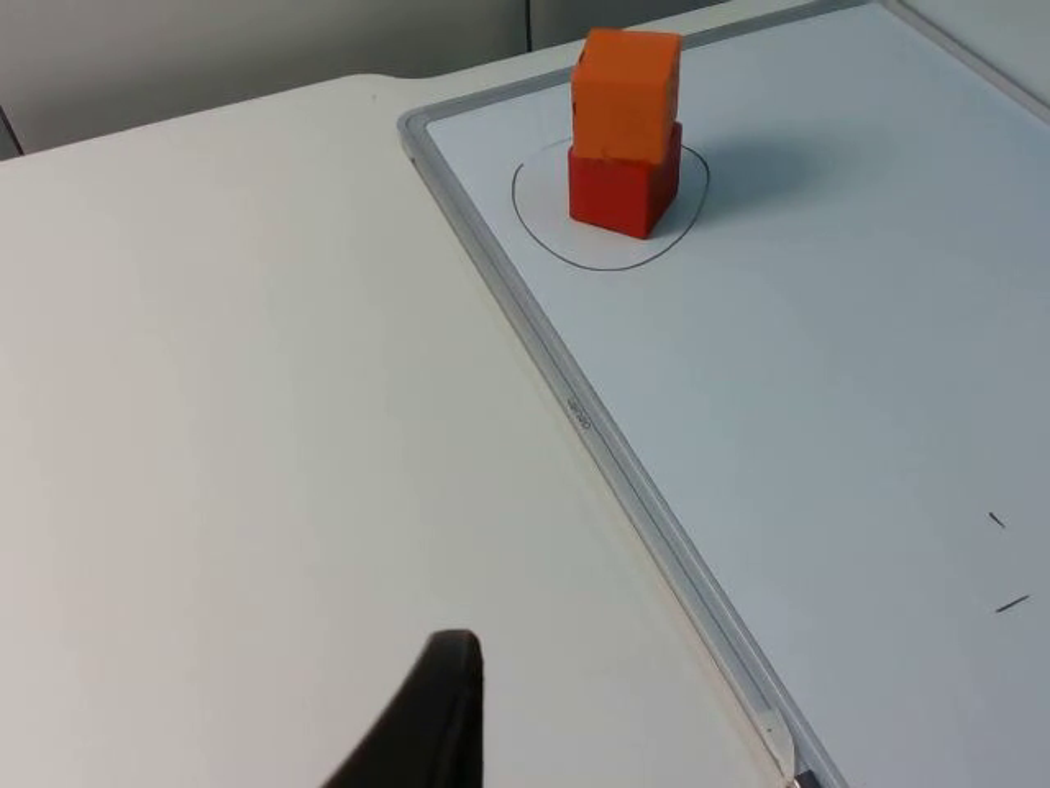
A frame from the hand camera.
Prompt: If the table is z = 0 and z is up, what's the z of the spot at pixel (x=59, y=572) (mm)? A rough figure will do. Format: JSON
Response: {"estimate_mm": 0}

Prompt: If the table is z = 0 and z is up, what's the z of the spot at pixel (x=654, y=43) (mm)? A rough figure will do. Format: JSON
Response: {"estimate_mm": 108}

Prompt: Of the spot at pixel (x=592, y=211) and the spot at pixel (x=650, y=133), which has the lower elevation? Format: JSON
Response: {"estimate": "spot at pixel (x=592, y=211)"}

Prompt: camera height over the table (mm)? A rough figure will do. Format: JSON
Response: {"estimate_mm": 389}

